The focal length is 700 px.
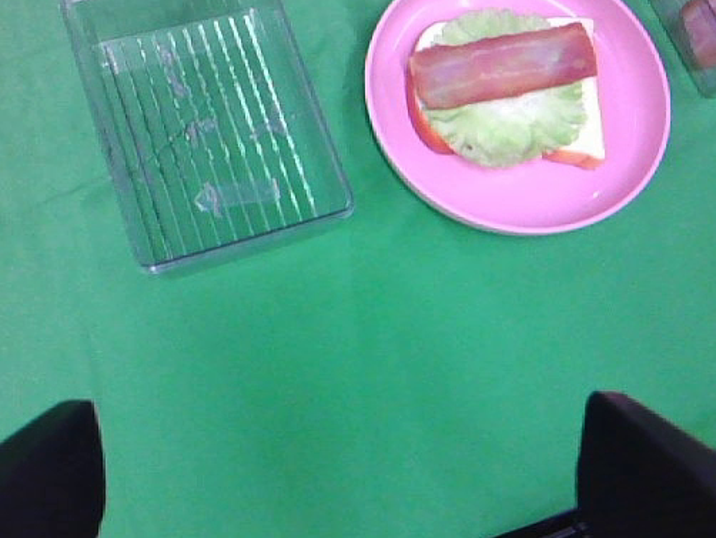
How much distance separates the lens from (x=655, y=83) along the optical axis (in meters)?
0.494

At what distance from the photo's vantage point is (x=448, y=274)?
471mm

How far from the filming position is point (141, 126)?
46.5 centimetres

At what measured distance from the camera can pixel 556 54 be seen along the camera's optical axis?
1.585ft

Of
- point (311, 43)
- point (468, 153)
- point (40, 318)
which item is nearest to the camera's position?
point (40, 318)

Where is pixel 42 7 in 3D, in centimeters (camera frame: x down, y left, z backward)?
(-17.8, 21.5, -47.6)

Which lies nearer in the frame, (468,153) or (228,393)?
(228,393)

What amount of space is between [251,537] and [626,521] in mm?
348

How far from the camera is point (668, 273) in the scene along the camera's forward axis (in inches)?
19.40

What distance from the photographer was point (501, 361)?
462 millimetres

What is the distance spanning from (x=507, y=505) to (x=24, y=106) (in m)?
0.401

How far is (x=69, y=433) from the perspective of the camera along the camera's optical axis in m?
0.104

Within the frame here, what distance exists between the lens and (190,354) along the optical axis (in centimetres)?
43.6

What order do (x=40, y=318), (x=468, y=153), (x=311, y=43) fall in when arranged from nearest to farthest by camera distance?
(x=40, y=318) → (x=468, y=153) → (x=311, y=43)

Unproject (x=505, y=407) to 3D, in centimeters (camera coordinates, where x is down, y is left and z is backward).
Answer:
(8.9, -9.4, -45.6)

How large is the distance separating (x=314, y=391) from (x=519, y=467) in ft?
0.451

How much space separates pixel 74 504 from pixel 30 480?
0.016 m

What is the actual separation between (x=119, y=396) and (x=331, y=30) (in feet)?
0.942

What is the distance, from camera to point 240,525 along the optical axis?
41.7 cm

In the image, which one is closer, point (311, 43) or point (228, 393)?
point (228, 393)

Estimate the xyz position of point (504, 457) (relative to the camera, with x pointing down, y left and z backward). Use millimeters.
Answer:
(118, -92, -448)

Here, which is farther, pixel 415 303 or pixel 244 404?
pixel 415 303

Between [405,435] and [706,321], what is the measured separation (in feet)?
0.730
